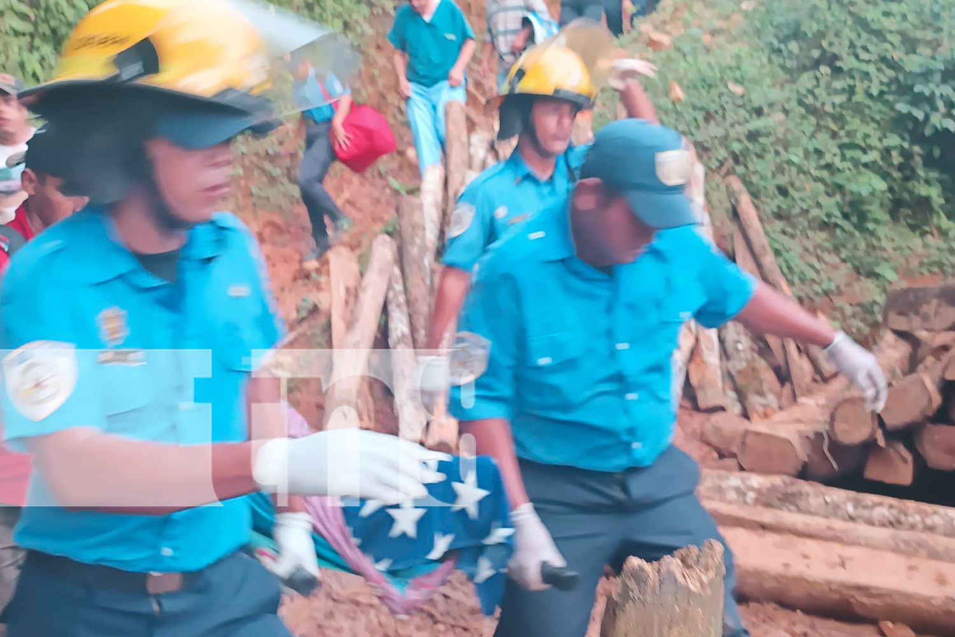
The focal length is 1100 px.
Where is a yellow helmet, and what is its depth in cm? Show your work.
Pixel: (542, 84)
Endpoints: (492, 107), (584, 62)
Span in the image = sqrt((584 - 492)**2 + (107 - 62)**2) = 102 px
True span ~ 27.0 cm
Distance from the camera = focal length * true span / span in the image = 1100 * 27.0 / 102 = 291.2 cm
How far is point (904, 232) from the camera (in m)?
3.308
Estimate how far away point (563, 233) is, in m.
2.216
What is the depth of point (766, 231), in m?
3.523
